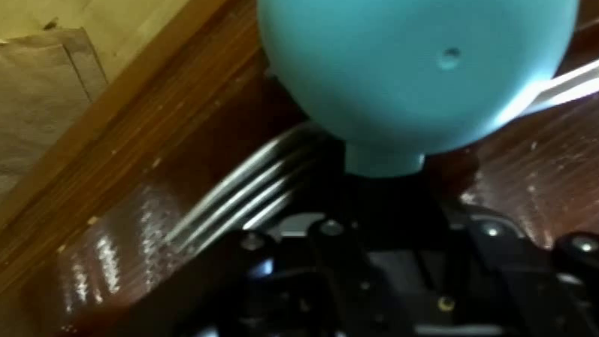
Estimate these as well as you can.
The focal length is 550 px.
Input: How far does the camera sit from the silver metal fork at x=252, y=184 in cm? Digits only.
Output: 16.7
Input: What is the distance between the camera and point x=258, y=265 in cm? Digits only.
Output: 11.3
Input: Tell me how far into the scene point x=86, y=227 sits, measured from the camera. Measure in cm. Digits only.
Output: 18.4
Input: dist point x=260, y=51 to the silver metal fork at x=252, y=184 in cm? Digits only.
Output: 4.2
Input: Point x=367, y=98 and point x=62, y=308: which is further from the camera?
Output: point x=62, y=308
Input: quick q: point x=258, y=305 under 27 cm from the cam? Yes or no?
Output: yes
